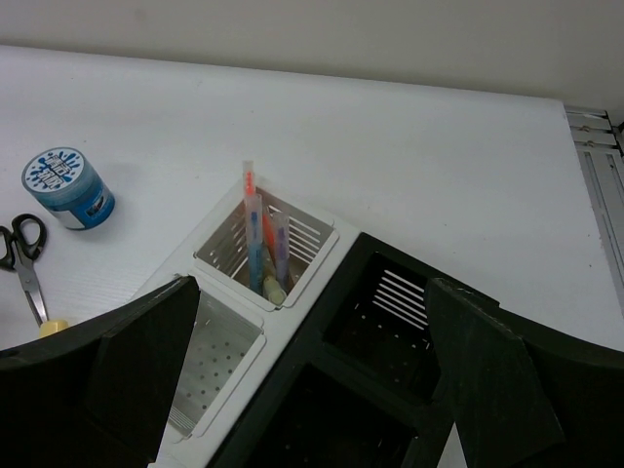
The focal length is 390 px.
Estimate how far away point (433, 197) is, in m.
0.461
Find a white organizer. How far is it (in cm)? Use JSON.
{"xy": [241, 322], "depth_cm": 27.4}
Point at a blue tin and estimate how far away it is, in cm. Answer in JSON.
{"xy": [59, 177], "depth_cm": 38.8}
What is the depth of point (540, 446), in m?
0.073
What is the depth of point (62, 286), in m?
0.401
